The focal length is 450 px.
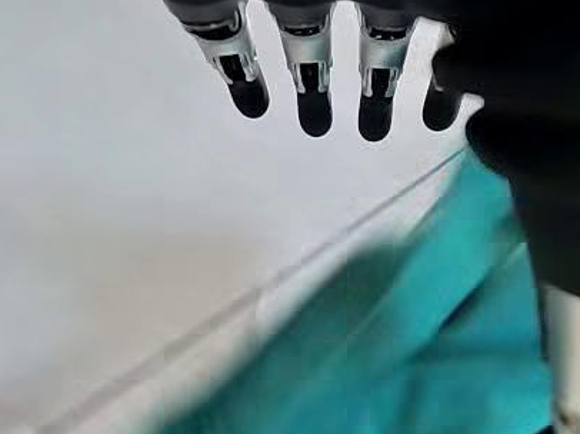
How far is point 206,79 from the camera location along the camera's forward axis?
66.4 cm

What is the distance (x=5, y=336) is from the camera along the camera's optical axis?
0.61 metres

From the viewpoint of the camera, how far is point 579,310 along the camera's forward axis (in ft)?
0.29

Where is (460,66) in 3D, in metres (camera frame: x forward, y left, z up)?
(0.069, -0.028, 0.025)

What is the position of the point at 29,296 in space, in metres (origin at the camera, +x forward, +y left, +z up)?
(0.624, 0.325, -0.099)

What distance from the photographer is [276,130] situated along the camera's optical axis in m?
0.71

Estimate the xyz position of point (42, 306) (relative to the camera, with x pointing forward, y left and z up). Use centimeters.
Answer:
(62.8, 31.2, -11.3)

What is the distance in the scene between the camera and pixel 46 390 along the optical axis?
2.048 feet

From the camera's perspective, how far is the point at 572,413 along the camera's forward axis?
6.27 inches

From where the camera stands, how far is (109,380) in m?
0.65

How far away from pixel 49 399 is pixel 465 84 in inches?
27.21

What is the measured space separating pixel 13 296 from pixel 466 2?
680 mm

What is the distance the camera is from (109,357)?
2.136 feet

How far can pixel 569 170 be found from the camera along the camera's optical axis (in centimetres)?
6.7
